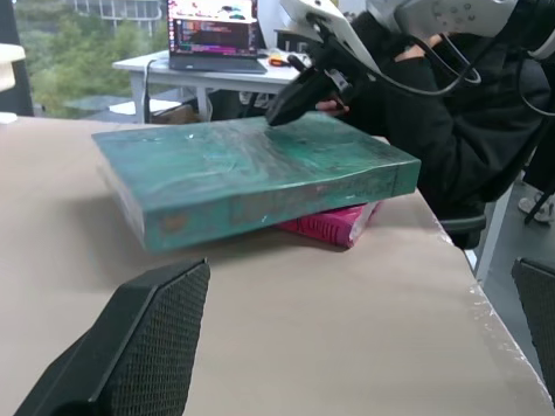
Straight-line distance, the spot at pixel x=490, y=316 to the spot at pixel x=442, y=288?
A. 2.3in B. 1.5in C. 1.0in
B. 1.5in
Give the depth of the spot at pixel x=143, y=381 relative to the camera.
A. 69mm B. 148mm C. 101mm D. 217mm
A. 69mm
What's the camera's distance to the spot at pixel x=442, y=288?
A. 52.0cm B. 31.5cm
B. 31.5cm
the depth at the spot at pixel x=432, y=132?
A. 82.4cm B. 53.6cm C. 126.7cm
A. 82.4cm
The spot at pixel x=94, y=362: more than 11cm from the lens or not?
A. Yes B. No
B. No
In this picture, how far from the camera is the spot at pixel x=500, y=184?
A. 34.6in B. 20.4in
A. 34.6in
